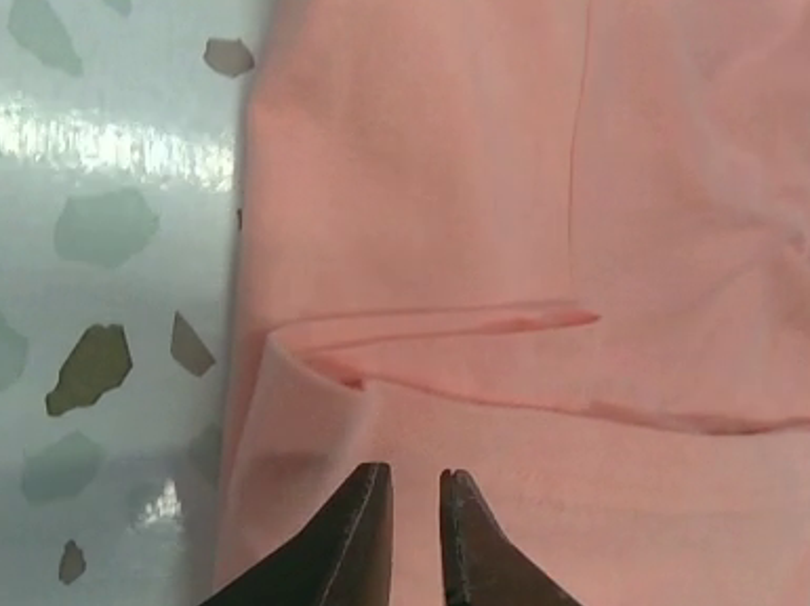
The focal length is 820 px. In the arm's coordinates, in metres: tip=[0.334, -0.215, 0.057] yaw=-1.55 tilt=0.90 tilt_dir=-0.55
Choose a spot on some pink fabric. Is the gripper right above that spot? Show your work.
Pink fabric: pixel (588, 85)
Spot straight below the gripper: (330, 447)
Gap right in the picture ≈ 0.082 m
Gap up in the picture ≈ 0.085 m
Picture right, in the arm's axes = (cos(yaw), sin(yaw)) = (cos(-1.55), sin(-1.55)) = (0.021, -1.000)
Picture up, in the arm's axes = (-sin(yaw), cos(yaw)) = (1.000, 0.021)
Move = gap right × picture right + gap up × picture up = 0.082 × (0.021, -1.000) + 0.085 × (1.000, 0.021) = (0.087, -0.080) m
New position = tip + move = (0.334, -0.215) + (0.087, -0.080) = (0.421, -0.295) m
Length of the move = √(0.087² + (-0.080)²) = 0.118 m
Lined up (within 0.02 m)? 0.118 ≥ 0.02, so no
